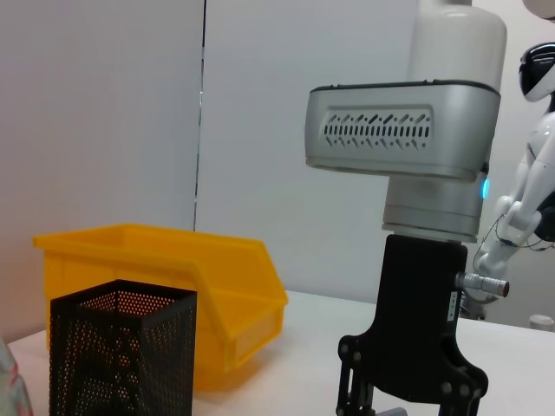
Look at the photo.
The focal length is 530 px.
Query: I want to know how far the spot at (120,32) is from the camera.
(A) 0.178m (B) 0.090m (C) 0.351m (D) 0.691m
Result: D
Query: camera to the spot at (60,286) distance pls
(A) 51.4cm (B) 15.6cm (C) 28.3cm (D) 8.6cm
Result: A
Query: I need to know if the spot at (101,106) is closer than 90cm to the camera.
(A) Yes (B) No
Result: A
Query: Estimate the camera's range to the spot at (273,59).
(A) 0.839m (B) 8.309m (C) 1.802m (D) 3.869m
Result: A
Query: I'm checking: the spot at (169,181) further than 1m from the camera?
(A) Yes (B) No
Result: B
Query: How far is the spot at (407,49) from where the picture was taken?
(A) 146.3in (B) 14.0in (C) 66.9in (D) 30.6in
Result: D
